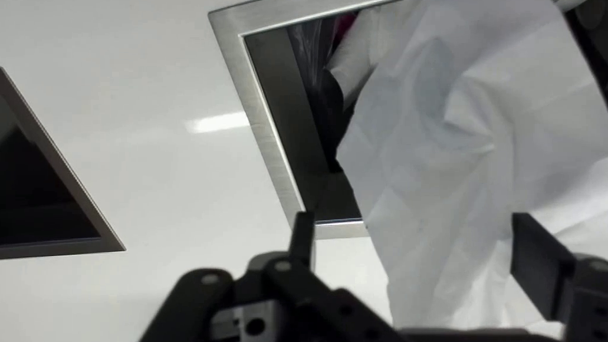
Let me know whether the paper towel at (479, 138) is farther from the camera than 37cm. No
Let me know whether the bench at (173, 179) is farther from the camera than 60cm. No
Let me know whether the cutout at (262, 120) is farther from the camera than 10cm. Yes
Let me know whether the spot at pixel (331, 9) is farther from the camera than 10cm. Yes
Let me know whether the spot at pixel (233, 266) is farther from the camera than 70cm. No
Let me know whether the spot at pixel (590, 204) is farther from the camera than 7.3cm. Yes
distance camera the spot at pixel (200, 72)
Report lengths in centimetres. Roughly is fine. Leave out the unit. 31
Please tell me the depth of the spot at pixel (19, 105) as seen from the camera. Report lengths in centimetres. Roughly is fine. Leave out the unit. 37
